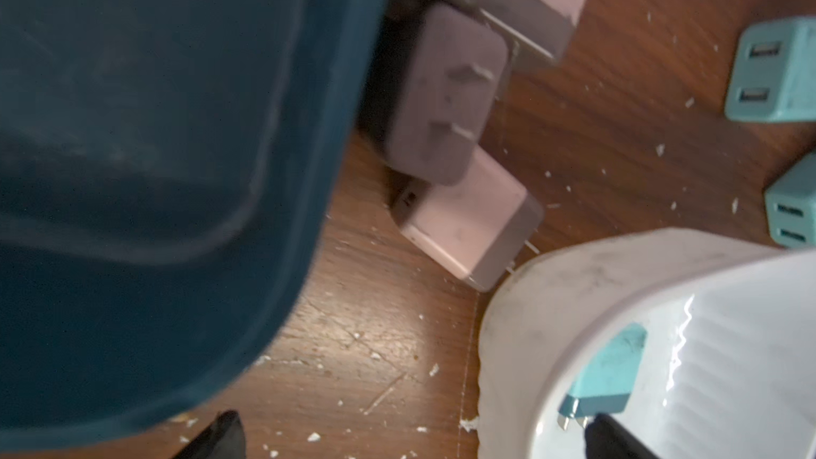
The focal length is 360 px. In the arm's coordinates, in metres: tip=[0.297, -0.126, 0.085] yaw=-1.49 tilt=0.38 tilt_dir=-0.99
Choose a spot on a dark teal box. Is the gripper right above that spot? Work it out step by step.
Dark teal box: pixel (93, 146)
Going straight down, the gripper lands at: (360, 285)
Offset right in the picture ≈ -0.082 m
Offset up in the picture ≈ 0.060 m
Picture right, in the arm's axes = (cos(yaw), sin(yaw)) = (cos(-1.49), sin(-1.49)) = (0.081, -0.997)
Picture up, in the arm's axes = (-sin(yaw), cos(yaw)) = (0.997, 0.081)
Move = offset right * picture right + offset up * picture up = -0.082 * (0.081, -0.997) + 0.060 * (0.997, 0.081) = (0.053, 0.087) m
Goal = tip + move = (0.297, -0.126) + (0.053, 0.087) = (0.350, -0.039) m
Length of the move = sqrt(0.053^2 + 0.087^2) = 0.102 m
Lined up (within 0.02 m)? 0.102 >= 0.02, so no
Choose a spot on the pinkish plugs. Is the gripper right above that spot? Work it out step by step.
Pinkish plugs: pixel (452, 98)
Going straight down, the gripper lands at: (360, 285)
Offset right in the picture ≈ 0.018 m
Offset up in the picture ≈ 0.073 m
Picture right, in the arm's axes = (cos(yaw), sin(yaw)) = (cos(-1.49), sin(-1.49)) = (0.081, -0.997)
Picture up, in the arm's axes = (-sin(yaw), cos(yaw)) = (0.997, 0.081)
Move = offset right * picture right + offset up * picture up = 0.018 * (0.081, -0.997) + 0.073 * (0.997, 0.081) = (0.074, -0.012) m
Goal = tip + move = (0.297, -0.126) + (0.074, -0.012) = (0.371, -0.138) m
Length of the move = sqrt(0.074^2 + (-0.012)^2) = 0.075 m
Lined up (within 0.02 m)? 0.075 >= 0.02, so no
